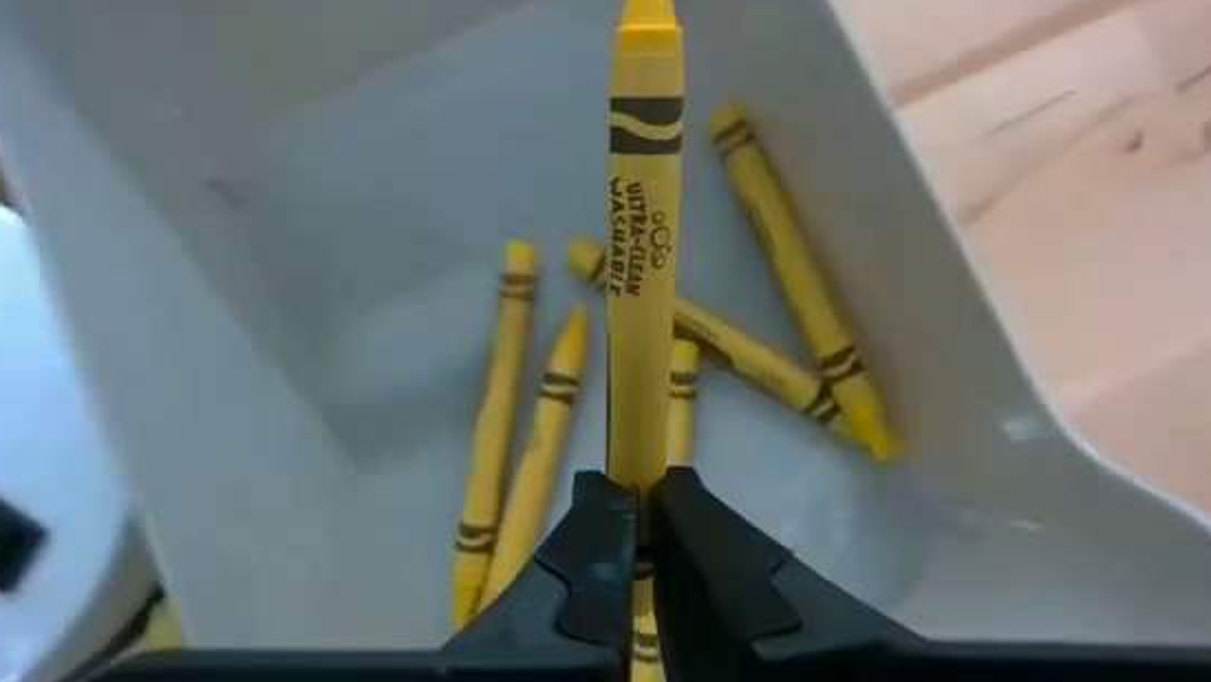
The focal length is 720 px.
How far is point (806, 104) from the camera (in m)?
0.154
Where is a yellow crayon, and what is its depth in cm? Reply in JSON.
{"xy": [753, 177], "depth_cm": 17.7}
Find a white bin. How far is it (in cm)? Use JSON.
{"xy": [287, 144], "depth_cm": 17.4}
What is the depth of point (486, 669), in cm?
3.4
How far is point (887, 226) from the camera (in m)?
0.145
